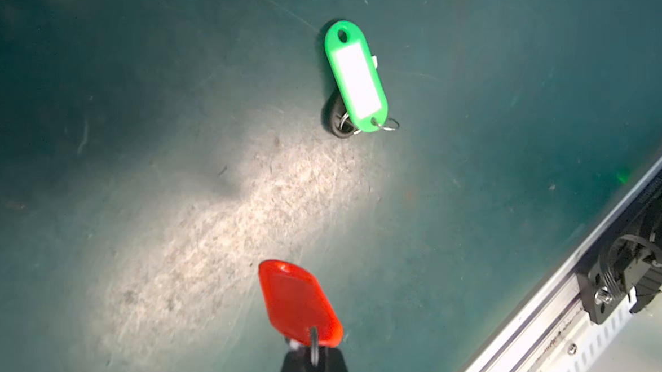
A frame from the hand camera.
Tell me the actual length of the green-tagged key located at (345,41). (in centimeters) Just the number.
5
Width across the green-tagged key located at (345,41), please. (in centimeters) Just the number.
2
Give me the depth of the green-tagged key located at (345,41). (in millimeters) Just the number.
171
